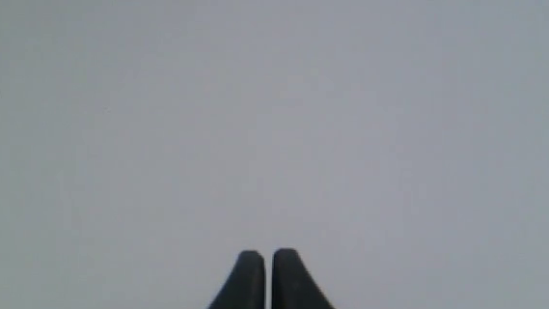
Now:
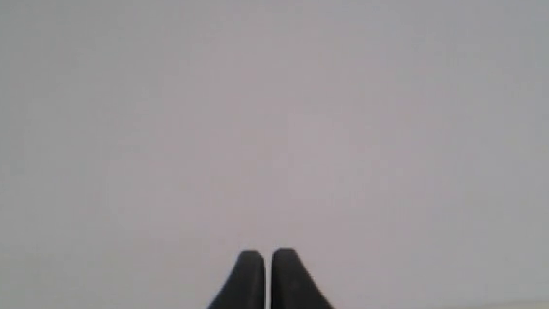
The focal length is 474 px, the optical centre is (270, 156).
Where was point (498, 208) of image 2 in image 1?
out of view
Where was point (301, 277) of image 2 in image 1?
on the gripper
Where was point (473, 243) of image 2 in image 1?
[529, 305]
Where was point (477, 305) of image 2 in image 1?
out of view
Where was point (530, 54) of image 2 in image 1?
out of view
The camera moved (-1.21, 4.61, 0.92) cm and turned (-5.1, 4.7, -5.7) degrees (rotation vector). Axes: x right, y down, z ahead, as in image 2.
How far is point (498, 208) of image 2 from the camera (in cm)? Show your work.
Match in image 1: out of view, so can't triangulate
Depth ≈ 63.7 cm
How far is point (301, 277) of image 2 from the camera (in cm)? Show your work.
Match in image 1: it moves with the camera, so can't triangulate
Depth ≈ 9.9 cm
